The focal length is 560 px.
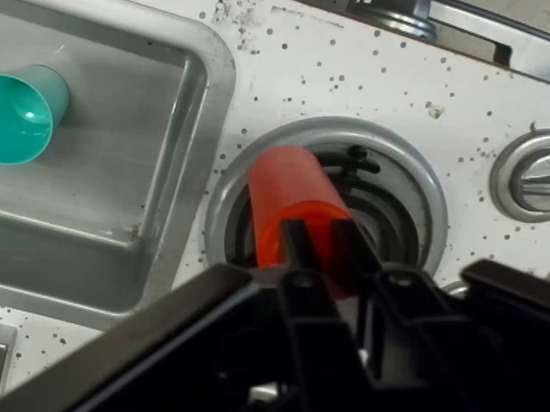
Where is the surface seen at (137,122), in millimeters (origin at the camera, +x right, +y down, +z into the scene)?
(-88, -53, 353)

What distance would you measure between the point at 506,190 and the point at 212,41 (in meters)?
0.172

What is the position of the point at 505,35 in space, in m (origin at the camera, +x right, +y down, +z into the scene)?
(0.164, -0.122, 0.414)

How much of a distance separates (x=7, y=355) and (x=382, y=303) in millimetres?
272

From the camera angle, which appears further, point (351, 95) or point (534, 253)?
point (534, 253)

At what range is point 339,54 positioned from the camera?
0.912 feet

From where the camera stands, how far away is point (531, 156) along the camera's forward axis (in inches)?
11.86

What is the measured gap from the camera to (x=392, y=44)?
0.278 metres

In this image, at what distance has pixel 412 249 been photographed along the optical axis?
0.990ft

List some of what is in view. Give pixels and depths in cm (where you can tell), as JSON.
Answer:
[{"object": "red sauce bottle", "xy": [283, 181]}, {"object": "sink", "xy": [103, 148], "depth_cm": 35.8}, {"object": "teal mug", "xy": [11, 117], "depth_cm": 31.5}]

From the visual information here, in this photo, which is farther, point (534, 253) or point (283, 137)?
point (534, 253)

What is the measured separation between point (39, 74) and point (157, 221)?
0.111 meters

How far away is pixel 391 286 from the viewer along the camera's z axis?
0.412 ft

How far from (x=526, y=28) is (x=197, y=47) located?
0.879 ft

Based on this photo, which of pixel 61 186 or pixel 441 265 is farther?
pixel 61 186

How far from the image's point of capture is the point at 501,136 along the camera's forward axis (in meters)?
0.301

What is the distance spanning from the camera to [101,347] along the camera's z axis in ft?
0.325

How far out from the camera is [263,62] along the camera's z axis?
27.6cm
